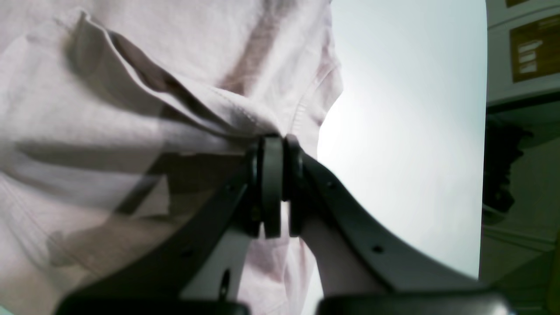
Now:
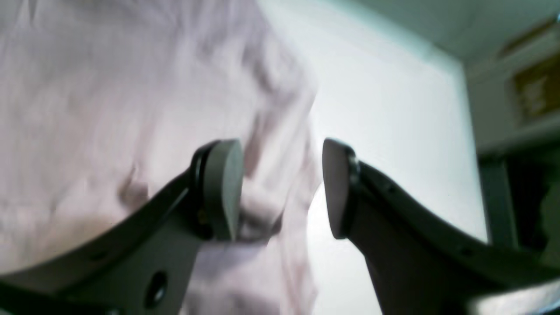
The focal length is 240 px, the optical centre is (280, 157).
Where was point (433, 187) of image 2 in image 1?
[445, 123]
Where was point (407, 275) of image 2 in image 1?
on the gripper
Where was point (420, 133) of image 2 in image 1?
[441, 62]
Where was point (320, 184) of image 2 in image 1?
[336, 98]
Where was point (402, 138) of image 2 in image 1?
[424, 63]
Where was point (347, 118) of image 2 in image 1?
[371, 25]
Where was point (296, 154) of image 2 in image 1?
[311, 55]
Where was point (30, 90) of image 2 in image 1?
out of view
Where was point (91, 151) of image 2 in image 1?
out of view
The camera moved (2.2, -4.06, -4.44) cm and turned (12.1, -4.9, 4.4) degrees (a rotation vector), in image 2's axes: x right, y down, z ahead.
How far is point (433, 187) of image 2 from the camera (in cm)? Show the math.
Match in image 1: (445, 123)
Lens distortion: small
Corrected for the turn = (445, 123) rotated by (-12.1, 4.9, -4.4) degrees = (473, 159)
Shift in x = 473 − 433 = 40 px
Pixels from centre = 473 − 280 = 193 px
Depth = (focal length × move right − pixels from centre × move ahead) ÷ shift = (240 × 2.2 − 193 × (-4.44)) ÷ 40 = (528 − (-856.92)) ÷ 40 = 1384.92 ÷ 40 = 34.6 cm
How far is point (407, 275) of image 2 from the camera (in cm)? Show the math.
Match in image 1: it moves with the camera, so can't triangulate
Depth ≈ 6.3 cm
